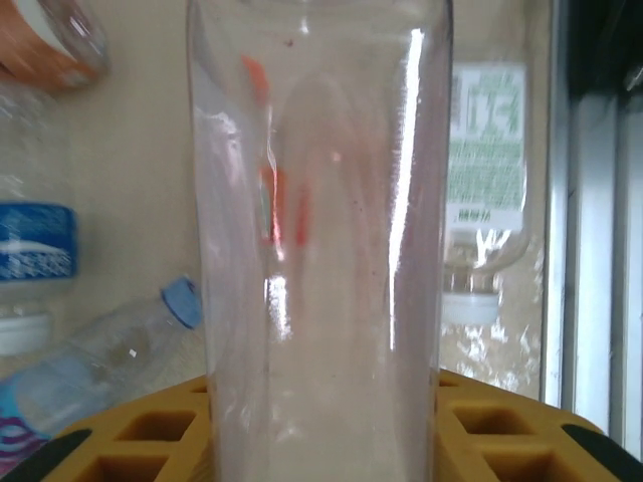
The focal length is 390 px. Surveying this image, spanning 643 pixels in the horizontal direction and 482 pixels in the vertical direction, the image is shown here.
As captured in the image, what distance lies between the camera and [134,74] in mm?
281

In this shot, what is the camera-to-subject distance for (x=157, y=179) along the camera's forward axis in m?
0.275

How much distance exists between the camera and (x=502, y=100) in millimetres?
217

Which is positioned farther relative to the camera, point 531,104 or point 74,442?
point 531,104

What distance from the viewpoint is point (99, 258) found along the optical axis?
27.5 centimetres

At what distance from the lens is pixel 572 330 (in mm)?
245

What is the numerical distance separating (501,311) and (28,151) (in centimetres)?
34.7

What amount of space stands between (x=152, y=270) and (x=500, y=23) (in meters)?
0.292

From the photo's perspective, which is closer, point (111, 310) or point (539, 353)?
point (539, 353)

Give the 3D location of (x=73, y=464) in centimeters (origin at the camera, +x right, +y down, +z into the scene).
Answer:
(-3.5, 3.2, 5.5)

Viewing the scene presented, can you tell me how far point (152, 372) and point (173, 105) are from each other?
0.609 feet

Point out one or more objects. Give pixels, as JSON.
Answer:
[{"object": "clear bottle", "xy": [322, 241]}]

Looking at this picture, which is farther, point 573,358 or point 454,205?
point 573,358

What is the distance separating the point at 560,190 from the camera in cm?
25.1

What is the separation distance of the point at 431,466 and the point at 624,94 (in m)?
0.290

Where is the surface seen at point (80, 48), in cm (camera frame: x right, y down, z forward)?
(-14.4, -11.6, 23.6)

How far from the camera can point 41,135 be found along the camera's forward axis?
27.8cm

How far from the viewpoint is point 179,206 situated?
273 millimetres
